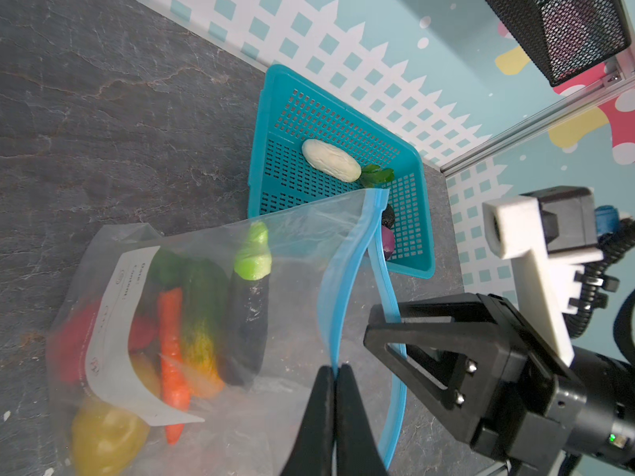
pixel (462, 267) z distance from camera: 77 cm
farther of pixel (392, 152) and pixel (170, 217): Pixel (392, 152)
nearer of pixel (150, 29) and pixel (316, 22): Pixel (150, 29)
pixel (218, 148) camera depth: 42 cm
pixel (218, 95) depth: 44 cm
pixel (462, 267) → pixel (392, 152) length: 43 cm
